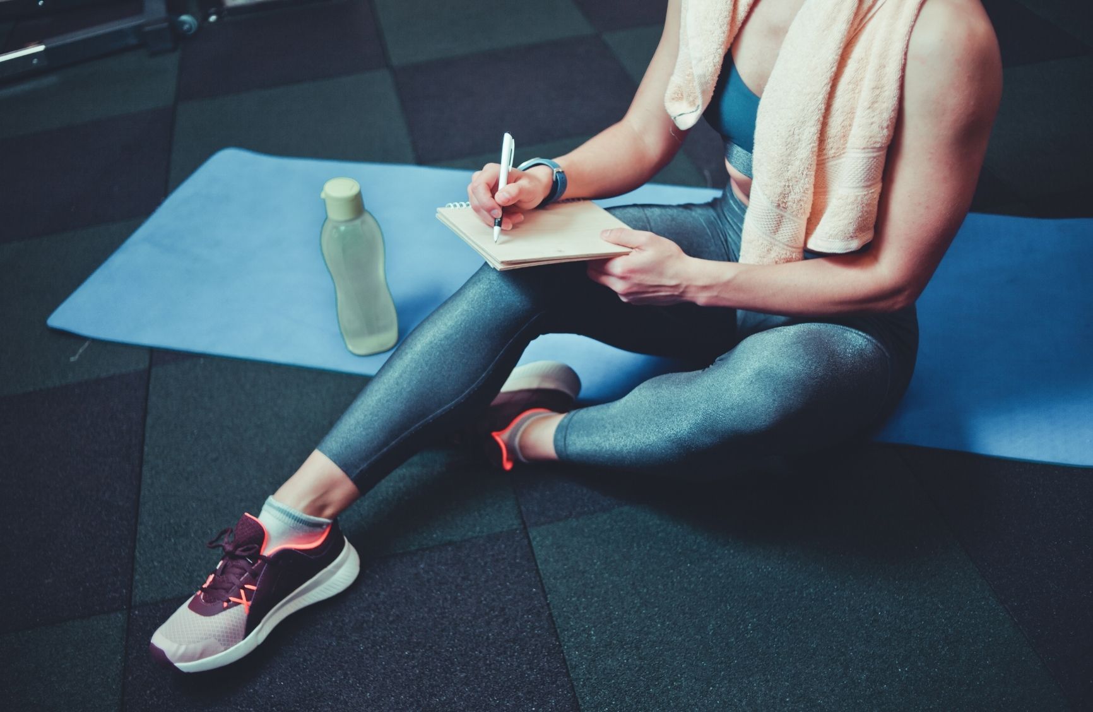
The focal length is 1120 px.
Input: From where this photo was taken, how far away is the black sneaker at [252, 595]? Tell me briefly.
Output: Around 1.25m.
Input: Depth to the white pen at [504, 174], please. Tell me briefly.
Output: Estimated at 1.18m.
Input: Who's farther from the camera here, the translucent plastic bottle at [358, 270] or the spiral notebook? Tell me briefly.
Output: the translucent plastic bottle
